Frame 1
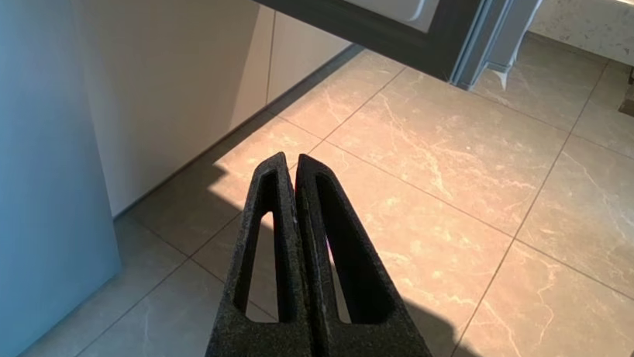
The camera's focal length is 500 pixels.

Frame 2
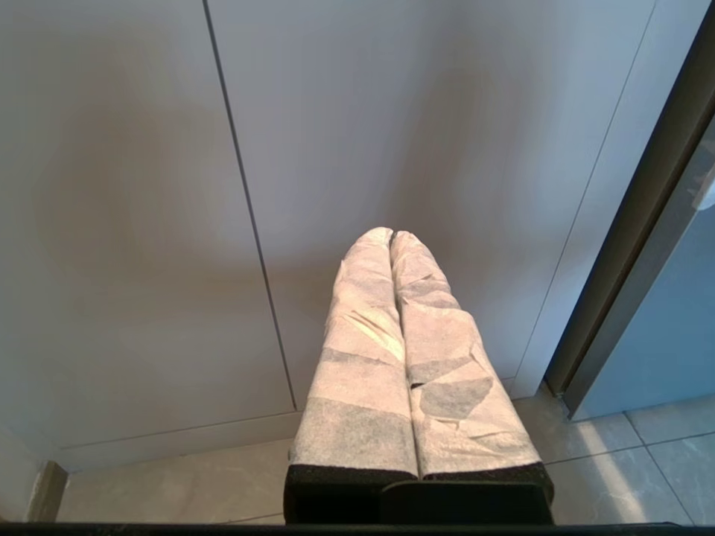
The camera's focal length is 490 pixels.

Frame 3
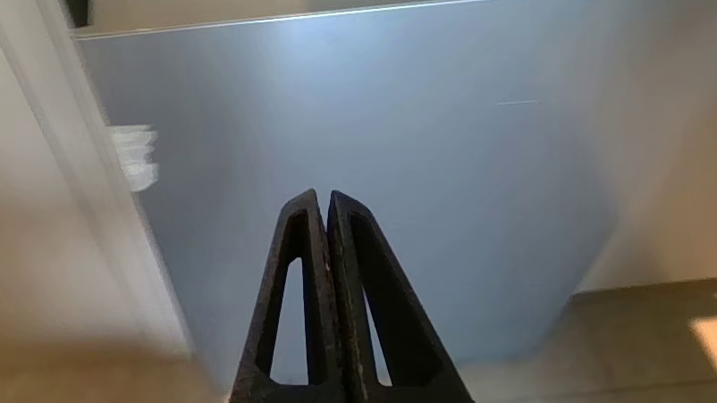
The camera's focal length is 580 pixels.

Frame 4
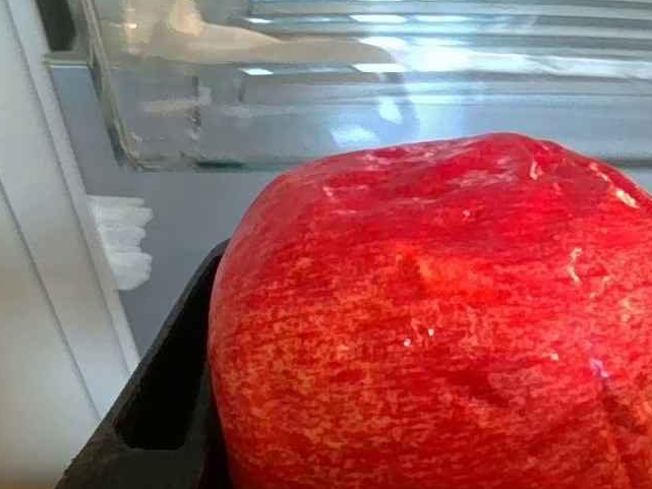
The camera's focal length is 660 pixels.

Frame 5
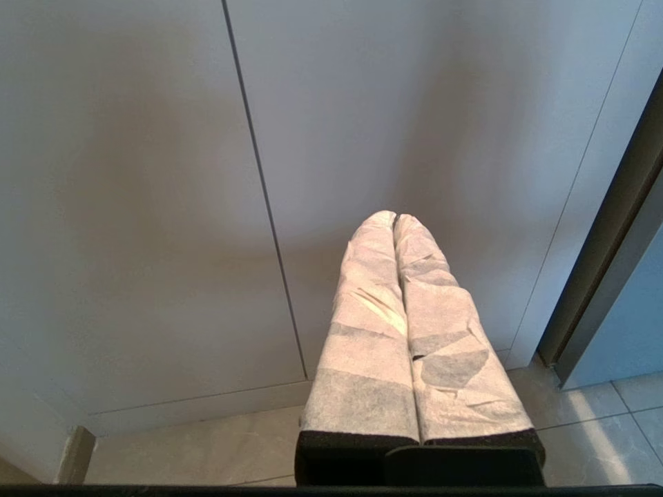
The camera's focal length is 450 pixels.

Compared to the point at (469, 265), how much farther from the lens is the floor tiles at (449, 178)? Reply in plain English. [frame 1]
Relative to the point at (469, 265), the floor tiles at (449, 178) are further back by 0.23 m.

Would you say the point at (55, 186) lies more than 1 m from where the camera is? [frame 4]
no

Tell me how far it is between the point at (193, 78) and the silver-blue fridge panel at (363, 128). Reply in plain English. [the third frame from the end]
The straight-line distance between the point at (193, 78) and the silver-blue fridge panel at (363, 128) is 0.18 m.

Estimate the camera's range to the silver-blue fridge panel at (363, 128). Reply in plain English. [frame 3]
In camera coordinates, the silver-blue fridge panel at (363, 128) has a depth of 0.59 m.

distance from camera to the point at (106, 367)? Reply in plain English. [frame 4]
As far as I can tell, the point at (106, 367) is 0.73 m from the camera.

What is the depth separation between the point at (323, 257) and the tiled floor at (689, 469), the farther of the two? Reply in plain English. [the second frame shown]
Along the depth axis, the tiled floor at (689, 469) lies beyond the point at (323, 257) by 0.31 m.

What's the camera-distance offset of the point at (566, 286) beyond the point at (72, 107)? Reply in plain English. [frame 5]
Seen from the camera, the point at (566, 286) lies further off than the point at (72, 107) by about 0.42 m.

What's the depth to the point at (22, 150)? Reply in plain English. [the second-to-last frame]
The point at (22, 150) sits 0.55 m from the camera.

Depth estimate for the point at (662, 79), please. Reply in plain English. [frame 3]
The distance from the camera to the point at (662, 79) is 0.62 m.

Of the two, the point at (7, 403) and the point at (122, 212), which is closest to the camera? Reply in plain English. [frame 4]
Comparing how far the point at (7, 403) and the point at (122, 212) are from the camera, the nearer is the point at (122, 212).

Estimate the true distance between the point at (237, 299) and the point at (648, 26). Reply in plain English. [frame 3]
The real-world distance between the point at (237, 299) and the point at (648, 26) is approximately 0.57 m.

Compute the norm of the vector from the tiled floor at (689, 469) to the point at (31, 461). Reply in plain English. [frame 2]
The direct distance between the tiled floor at (689, 469) and the point at (31, 461) works out to 1.28 m.

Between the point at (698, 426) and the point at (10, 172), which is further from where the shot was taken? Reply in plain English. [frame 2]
As for the point at (10, 172) and the point at (698, 426), the farther away is the point at (698, 426).

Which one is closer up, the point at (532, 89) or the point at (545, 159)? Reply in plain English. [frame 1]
Between the point at (532, 89) and the point at (545, 159), the lens is nearest to the point at (545, 159).

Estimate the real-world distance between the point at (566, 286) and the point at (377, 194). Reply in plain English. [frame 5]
The direct distance between the point at (566, 286) and the point at (377, 194) works out to 0.53 m.

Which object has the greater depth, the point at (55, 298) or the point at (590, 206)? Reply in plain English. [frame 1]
Seen from the camera, of the point at (55, 298) and the point at (590, 206) the further one is the point at (590, 206).

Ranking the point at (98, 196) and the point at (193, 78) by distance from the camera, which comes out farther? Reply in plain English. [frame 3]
Looking at the point at (98, 196) and the point at (193, 78), the one further back is the point at (98, 196).

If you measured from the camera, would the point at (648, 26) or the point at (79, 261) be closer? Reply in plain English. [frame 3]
Checking the point at (648, 26) against the point at (79, 261), the one with less depth is the point at (648, 26).

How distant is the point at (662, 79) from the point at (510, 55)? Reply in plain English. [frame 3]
Taking depth into account, the point at (510, 55) and the point at (662, 79) are 0.17 m apart.

